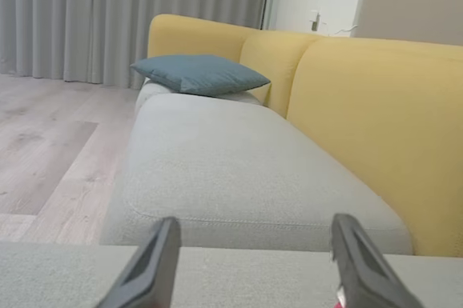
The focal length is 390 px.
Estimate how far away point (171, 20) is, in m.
2.734
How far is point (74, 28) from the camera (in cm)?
328.0
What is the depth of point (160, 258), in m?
0.087
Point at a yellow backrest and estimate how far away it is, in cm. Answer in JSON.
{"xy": [461, 128], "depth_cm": 70.1}
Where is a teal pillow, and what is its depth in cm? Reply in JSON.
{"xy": [199, 74], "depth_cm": 166.9}
